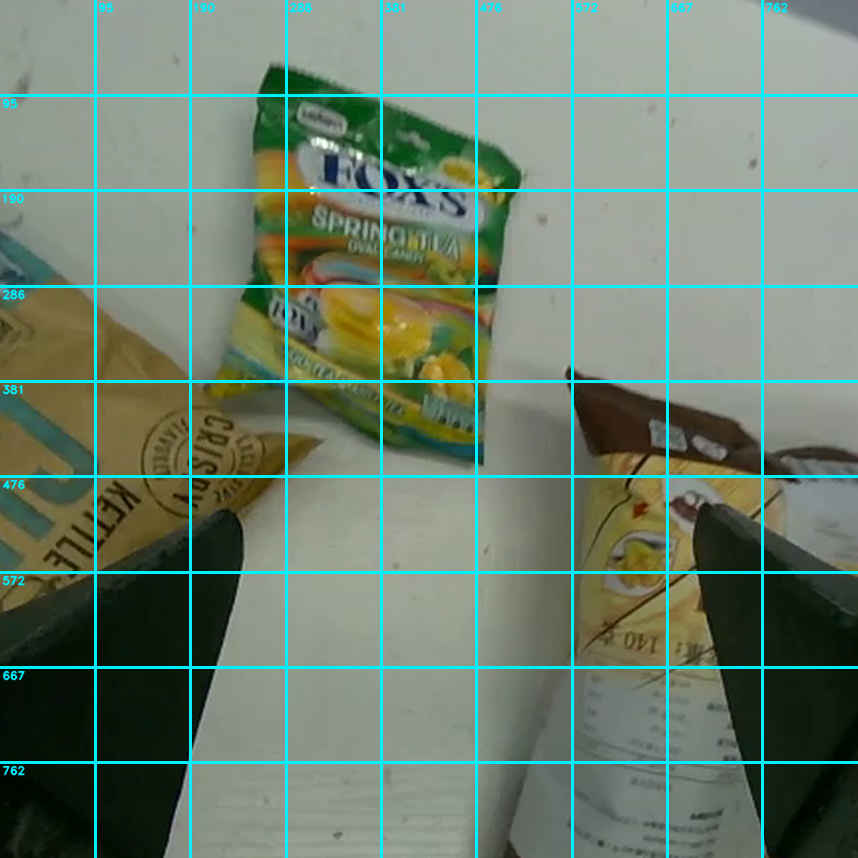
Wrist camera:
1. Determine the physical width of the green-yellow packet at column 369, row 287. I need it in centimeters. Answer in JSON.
{"answer_cm": 11.9}
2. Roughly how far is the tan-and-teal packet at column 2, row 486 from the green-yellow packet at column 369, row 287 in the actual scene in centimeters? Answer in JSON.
{"answer_cm": 16.0}
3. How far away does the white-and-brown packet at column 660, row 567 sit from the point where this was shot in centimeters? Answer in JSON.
{"answer_cm": 30.2}
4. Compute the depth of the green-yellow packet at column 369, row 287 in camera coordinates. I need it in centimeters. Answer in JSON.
{"answer_cm": 34.8}
